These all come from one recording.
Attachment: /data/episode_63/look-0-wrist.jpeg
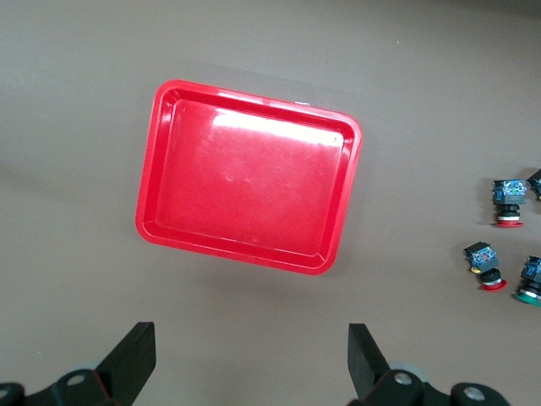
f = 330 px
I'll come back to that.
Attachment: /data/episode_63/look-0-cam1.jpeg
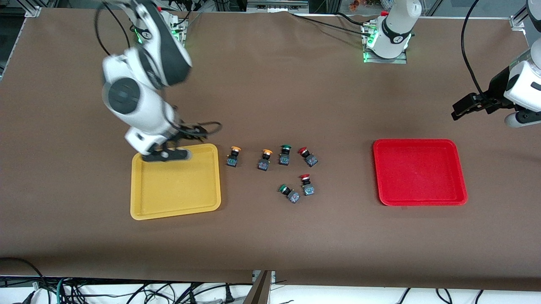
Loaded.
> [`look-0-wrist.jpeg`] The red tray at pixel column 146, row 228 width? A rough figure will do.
328 millimeters
